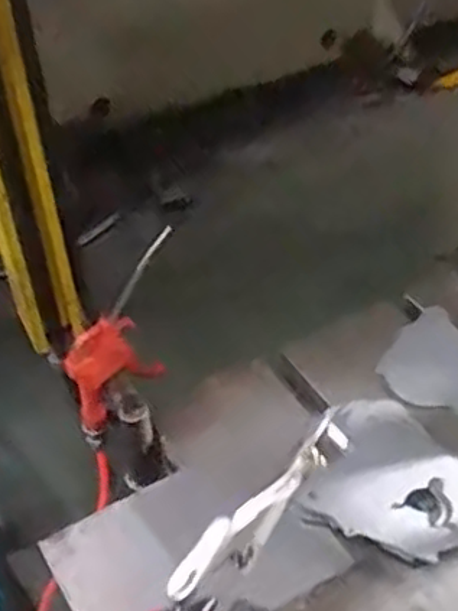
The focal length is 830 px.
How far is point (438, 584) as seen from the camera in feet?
2.04

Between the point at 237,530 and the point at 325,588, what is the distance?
15.5cm

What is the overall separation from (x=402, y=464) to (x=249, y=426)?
0.462 ft

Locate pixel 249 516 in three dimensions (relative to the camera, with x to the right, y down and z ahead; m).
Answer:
(0.013, 0.131, 0.518)

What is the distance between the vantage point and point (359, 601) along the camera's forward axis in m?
0.62

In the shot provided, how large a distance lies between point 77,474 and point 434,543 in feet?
4.86

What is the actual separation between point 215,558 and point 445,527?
0.773ft

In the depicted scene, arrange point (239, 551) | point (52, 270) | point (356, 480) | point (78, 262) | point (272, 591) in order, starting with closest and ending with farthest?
point (239, 551) → point (272, 591) → point (356, 480) → point (52, 270) → point (78, 262)

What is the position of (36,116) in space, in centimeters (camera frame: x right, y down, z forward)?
(-16.0, -15.8, 69.6)

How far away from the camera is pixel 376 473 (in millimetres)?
692

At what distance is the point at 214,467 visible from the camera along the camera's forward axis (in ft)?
2.40

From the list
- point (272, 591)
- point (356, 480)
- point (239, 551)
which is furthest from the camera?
point (356, 480)

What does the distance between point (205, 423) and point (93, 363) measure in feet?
0.38

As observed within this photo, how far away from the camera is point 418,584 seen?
0.62 metres

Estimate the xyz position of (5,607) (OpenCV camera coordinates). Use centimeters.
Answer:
(-44.3, 59.9, 168.1)

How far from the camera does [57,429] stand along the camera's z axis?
79.22 inches

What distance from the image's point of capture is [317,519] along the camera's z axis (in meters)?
0.66

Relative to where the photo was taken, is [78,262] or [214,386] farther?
[78,262]

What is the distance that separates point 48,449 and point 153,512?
54.19 inches

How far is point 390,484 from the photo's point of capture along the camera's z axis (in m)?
0.68

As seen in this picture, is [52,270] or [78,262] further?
[78,262]

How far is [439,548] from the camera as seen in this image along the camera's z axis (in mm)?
642

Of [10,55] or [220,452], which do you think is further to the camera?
[220,452]
